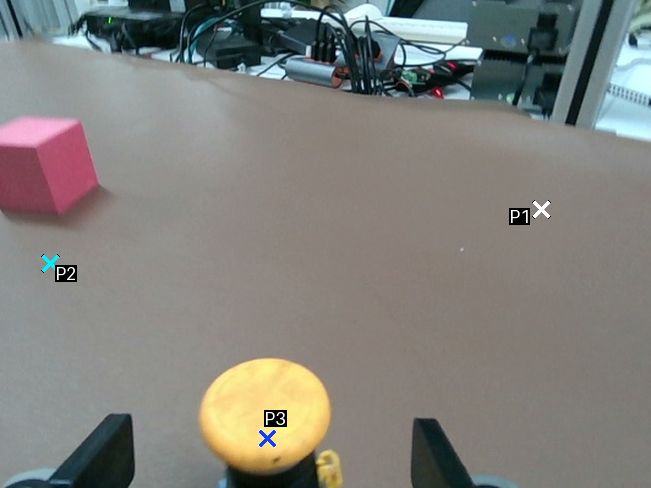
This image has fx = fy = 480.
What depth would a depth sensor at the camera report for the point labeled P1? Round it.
Looks like 0.38 meters.
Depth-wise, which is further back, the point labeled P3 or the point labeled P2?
The point labeled P2 is farther.
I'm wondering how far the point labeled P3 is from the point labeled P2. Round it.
I'd say 0.27 meters.
